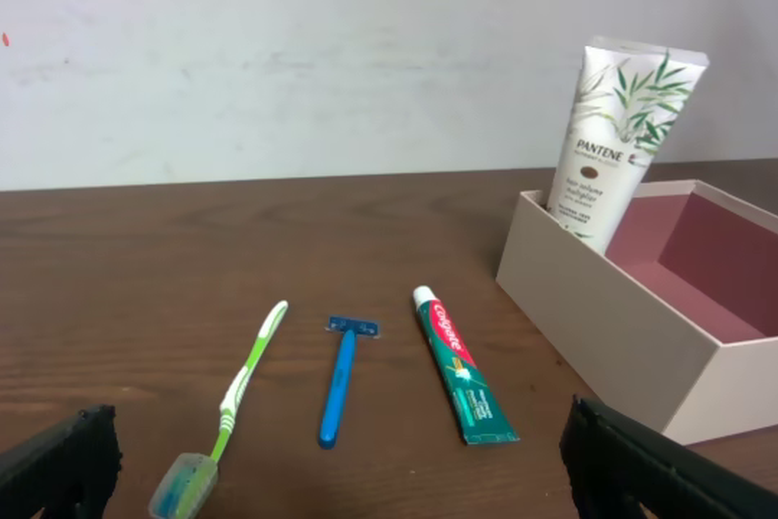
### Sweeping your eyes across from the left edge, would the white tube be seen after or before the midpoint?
After.

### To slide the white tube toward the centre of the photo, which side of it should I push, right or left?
Right.

